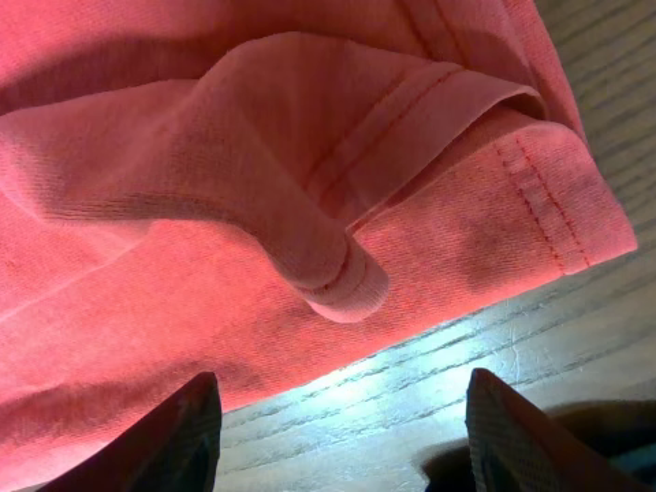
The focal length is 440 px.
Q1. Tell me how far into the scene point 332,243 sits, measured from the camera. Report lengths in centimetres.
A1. 9.2 cm

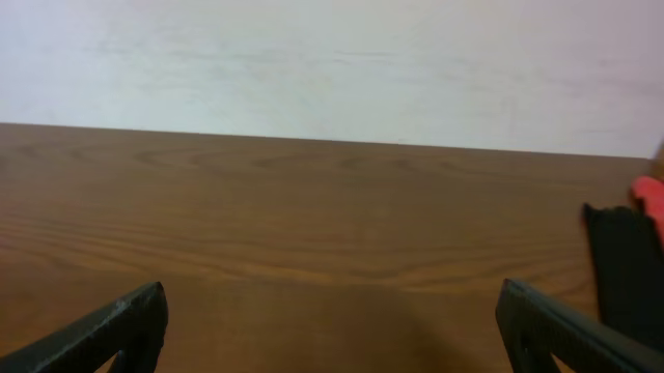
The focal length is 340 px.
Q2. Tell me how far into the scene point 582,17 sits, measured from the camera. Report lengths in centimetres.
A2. 49.0 cm

